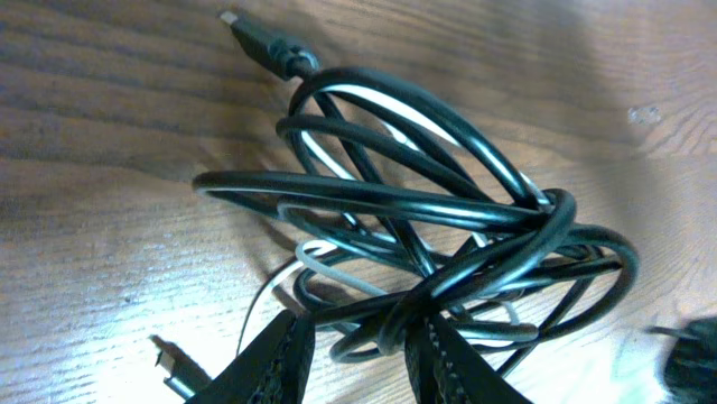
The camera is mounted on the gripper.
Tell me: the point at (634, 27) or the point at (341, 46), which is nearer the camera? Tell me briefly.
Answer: the point at (341, 46)
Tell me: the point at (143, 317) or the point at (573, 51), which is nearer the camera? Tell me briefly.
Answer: the point at (143, 317)
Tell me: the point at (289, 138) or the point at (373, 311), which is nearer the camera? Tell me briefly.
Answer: the point at (373, 311)
